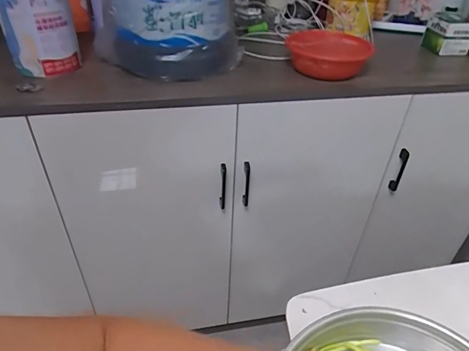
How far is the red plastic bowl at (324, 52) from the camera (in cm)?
80.5
